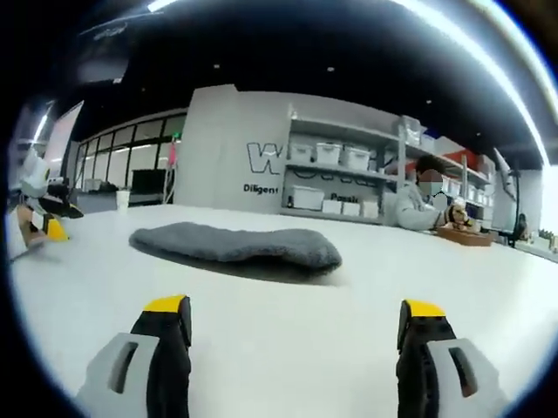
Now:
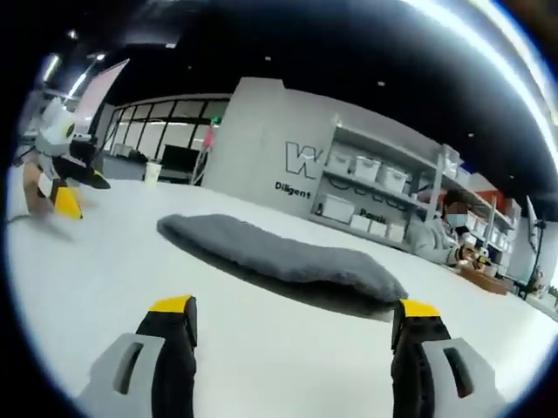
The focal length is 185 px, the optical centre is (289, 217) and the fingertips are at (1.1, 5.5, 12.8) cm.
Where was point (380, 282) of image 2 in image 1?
[310, 249]
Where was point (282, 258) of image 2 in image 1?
[225, 245]
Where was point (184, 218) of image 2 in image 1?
[148, 231]
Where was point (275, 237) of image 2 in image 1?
[228, 231]
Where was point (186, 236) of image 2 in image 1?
[151, 244]
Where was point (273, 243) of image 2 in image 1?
[224, 236]
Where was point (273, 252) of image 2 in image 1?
[220, 243]
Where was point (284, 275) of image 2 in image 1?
[222, 257]
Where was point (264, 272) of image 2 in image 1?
[209, 258]
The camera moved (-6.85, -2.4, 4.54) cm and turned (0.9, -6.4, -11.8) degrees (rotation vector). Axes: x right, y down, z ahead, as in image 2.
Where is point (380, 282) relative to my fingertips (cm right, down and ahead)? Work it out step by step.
Same point in image 1: (310, 249)
Lens distortion: too large to triangulate
Depth ≈ 21.1 cm
Right of the camera ≈ 11.9 cm
Down from the camera ≈ 8.5 cm
Offset = (right, down, depth) − fingertips = (11.9, 8.5, 21.1) − (1.1, 5.5, 12.8) = (10.8, 3.0, 8.3) cm
Between the fingers? no
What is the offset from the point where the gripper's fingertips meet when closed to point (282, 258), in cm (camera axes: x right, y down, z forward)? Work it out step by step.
Same point in image 1: (225, 245)
Lens distortion: too large to triangulate
Depth ≈ 24.1 cm
Right of the camera = (x − centre x) × depth ÷ focal length = (282 − 289) × 24.1 ÷ 185 = -0.9 cm
Down from the camera = (y − centre y) × depth ÷ focal length = (258 − 217) × 24.1 ÷ 185 = 5.3 cm
Offset = (right, down, depth) − fingertips = (-0.9, 5.3, 24.1) − (1.1, 5.5, 12.8) = (-2.0, -0.2, 11.3) cm
Between the fingers? no
